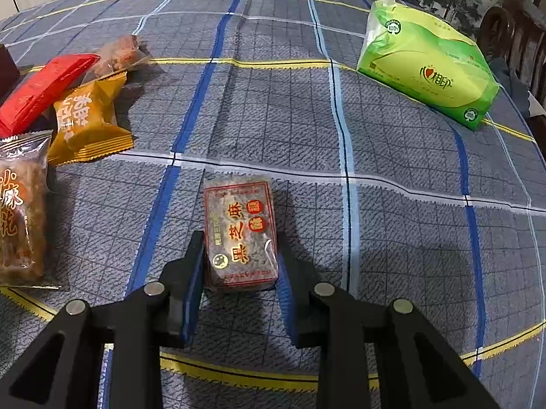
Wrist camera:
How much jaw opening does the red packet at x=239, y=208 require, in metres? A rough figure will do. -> The red packet at x=239, y=208: about 0.03 metres.
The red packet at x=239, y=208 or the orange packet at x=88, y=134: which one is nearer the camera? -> Should be the red packet.
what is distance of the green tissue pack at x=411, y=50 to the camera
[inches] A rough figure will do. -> That's 7 inches.
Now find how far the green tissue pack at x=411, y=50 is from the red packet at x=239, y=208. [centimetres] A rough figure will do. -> Just about 19 centimetres.
